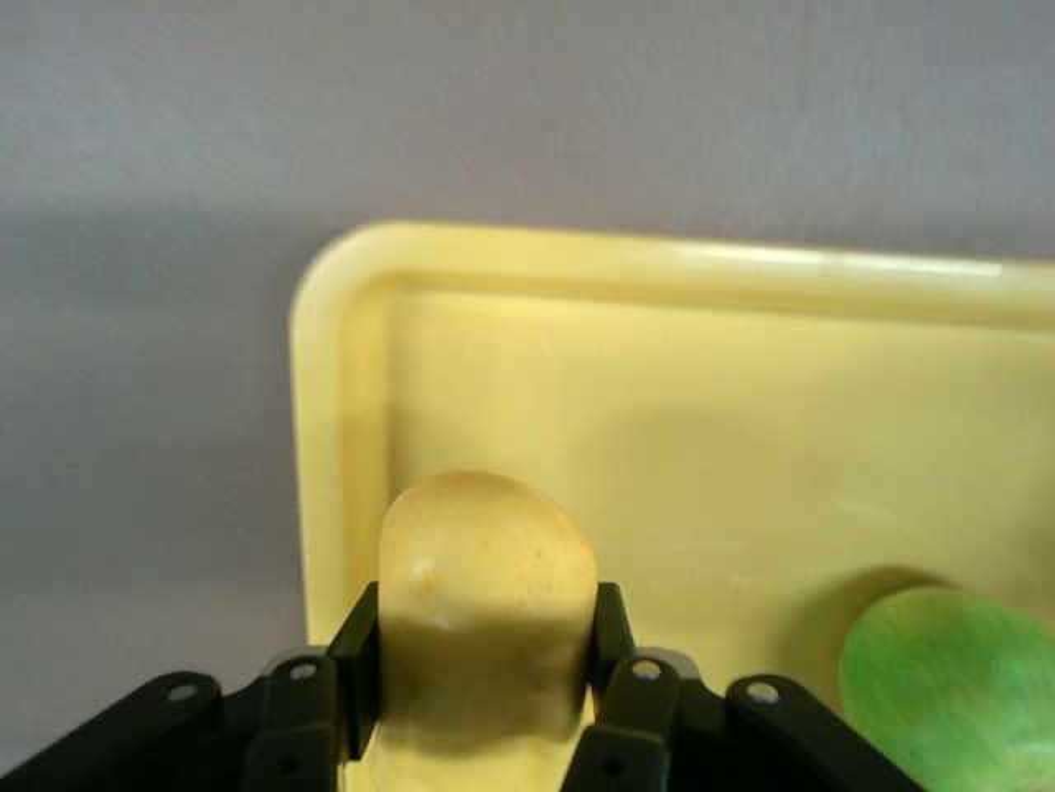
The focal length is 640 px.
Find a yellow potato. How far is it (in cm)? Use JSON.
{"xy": [487, 568], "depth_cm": 12.5}
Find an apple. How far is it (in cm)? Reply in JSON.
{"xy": [956, 683], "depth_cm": 20.9}
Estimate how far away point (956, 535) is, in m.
0.253
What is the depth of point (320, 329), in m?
0.218
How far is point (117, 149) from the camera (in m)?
0.219
